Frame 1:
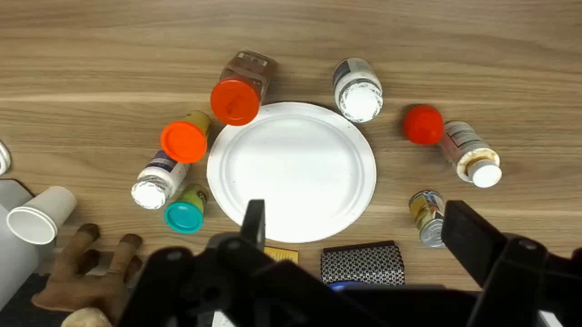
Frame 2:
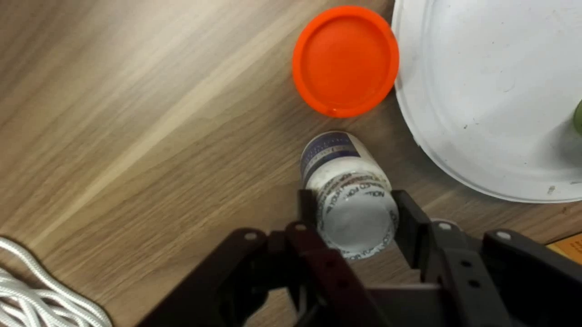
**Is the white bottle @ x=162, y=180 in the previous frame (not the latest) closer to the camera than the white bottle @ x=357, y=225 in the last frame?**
No.

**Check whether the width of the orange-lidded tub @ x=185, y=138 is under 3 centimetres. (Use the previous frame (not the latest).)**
No.

